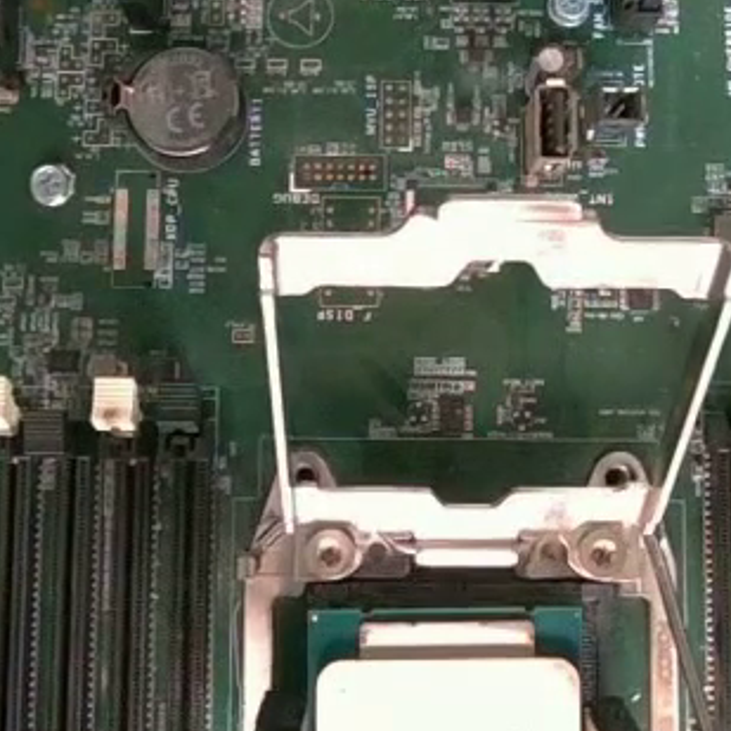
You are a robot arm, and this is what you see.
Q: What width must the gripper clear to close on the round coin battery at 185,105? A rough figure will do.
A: ~2 cm
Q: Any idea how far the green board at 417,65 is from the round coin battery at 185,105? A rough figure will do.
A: ~4 cm
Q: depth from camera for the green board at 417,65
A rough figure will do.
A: ~17 cm
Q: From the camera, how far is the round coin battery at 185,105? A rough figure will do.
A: ~17 cm
